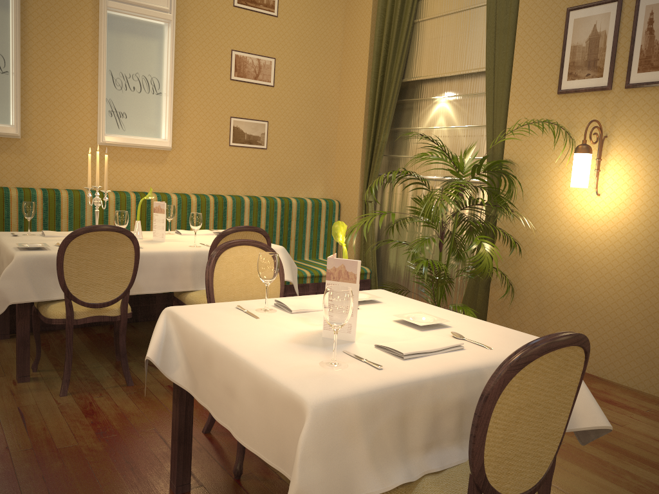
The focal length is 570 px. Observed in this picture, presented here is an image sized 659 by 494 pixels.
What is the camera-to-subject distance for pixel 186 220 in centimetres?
546

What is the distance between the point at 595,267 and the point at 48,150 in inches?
176

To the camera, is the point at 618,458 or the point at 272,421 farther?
the point at 618,458

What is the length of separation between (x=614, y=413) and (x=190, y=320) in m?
2.69

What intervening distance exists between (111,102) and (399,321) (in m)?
4.03

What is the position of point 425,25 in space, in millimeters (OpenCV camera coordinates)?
(936, -2157, 5554)

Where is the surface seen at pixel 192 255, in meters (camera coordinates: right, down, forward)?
(-0.90, 0.06, 3.74)

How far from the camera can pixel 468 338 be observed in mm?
2032

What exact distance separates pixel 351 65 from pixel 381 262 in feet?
7.20

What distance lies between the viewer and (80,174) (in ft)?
16.5

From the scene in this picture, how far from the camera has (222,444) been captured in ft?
8.87

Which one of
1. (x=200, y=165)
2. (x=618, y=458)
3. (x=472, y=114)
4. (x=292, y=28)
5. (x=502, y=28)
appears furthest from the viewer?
(x=292, y=28)

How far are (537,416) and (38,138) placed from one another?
466 cm

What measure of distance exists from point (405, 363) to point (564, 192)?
3.06 meters

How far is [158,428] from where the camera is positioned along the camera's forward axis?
2830mm

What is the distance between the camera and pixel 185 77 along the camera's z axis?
5436 mm

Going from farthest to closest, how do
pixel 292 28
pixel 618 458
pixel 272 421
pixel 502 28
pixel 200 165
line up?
1. pixel 292 28
2. pixel 200 165
3. pixel 502 28
4. pixel 618 458
5. pixel 272 421

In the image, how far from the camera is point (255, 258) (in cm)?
286

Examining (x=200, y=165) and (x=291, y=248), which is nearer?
(x=200, y=165)

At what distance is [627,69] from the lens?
384cm

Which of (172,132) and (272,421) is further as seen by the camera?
(172,132)

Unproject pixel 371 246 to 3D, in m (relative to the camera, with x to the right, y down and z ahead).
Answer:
(0.33, -0.01, 4.48)

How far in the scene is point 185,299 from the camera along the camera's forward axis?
3.71m
